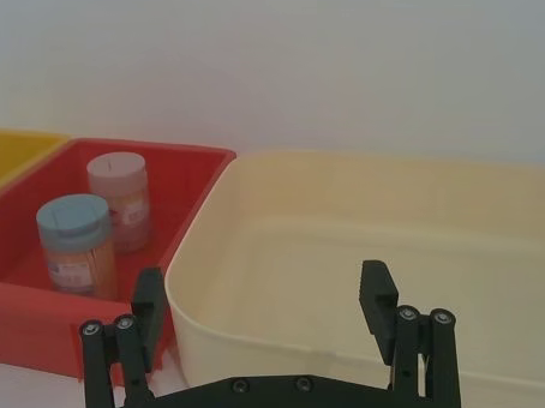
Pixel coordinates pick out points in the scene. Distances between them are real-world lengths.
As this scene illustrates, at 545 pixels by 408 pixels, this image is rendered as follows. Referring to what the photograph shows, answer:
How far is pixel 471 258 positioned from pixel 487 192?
6.3 centimetres

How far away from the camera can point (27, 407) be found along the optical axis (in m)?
0.282

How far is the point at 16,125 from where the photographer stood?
1.807 feet

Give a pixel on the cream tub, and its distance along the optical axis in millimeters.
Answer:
(432, 231), 452 millimeters

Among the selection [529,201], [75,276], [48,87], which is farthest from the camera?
[48,87]

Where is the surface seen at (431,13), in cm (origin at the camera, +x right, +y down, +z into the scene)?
(14.1, -16.9, 41.6)

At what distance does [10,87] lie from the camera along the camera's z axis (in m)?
0.530

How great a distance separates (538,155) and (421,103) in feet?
0.397

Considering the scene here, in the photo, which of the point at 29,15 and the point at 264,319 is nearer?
the point at 264,319

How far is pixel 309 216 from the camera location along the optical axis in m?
0.460

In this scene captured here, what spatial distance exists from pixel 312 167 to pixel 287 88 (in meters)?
0.093

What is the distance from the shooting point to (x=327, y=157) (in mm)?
443

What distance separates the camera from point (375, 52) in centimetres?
44.4

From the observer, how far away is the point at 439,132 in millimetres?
474

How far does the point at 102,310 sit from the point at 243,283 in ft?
0.490

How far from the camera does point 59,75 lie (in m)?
0.514

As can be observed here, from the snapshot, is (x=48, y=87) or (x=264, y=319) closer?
(x=264, y=319)

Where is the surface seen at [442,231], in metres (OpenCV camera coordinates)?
(0.157, 0.024, 0.451)
